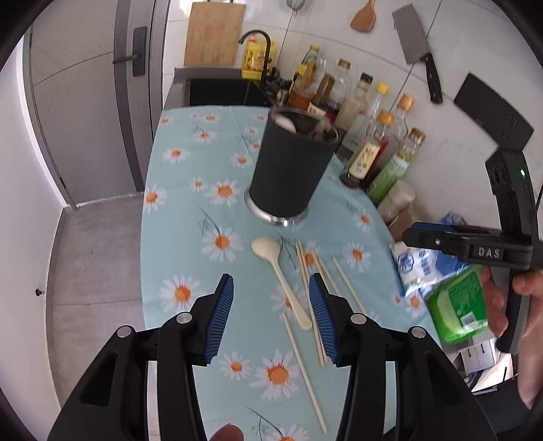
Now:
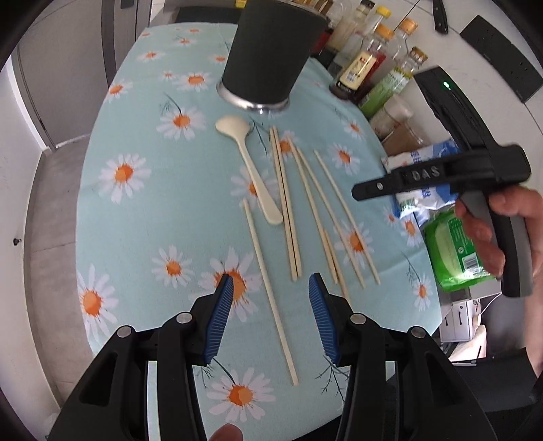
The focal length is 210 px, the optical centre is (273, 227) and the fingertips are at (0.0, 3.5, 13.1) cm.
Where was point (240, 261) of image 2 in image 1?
[283, 357]
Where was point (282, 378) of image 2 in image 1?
[315, 429]
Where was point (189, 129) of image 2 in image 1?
[230, 251]
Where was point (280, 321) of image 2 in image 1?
[313, 393]
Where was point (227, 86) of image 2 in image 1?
[255, 201]
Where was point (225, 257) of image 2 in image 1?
[273, 356]
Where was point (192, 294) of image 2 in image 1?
[250, 382]
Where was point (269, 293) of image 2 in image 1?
[305, 376]
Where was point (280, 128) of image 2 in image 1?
[303, 240]
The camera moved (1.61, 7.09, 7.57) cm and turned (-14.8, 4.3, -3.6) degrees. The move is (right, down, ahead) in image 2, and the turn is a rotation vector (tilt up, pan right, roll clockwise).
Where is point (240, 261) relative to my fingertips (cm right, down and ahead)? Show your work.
In image 1: (283, 357)
Lens distortion: too large to triangulate
Estimated depth ≈ 18.7 cm
Right of the camera = (x - centre x) * depth / focal length = (240 - 273) * 18.7 / 210 = -2.9 cm
Down from the camera = (y - centre y) * depth / focal length = (261 - 227) * 18.7 / 210 = 3.0 cm
Offset = (right, down, depth) - fingertips = (-2.9, 3.0, 18.7) - (0.0, 3.5, 13.1) = (-2.9, -0.5, 5.6) cm
Between the fingers? no
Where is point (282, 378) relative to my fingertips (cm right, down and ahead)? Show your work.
In image 1: (315, 429)
Lens distortion: too large to triangulate
Estimated depth ≈ 15.8 cm
Right of the camera ≈ 0.8 cm
Down from the camera ≈ 14.1 cm
Offset = (right, down, depth) - fingertips = (0.8, 14.1, 15.8) - (0.0, 3.5, 13.1) = (0.8, 10.6, 2.7) cm
Between the fingers? no
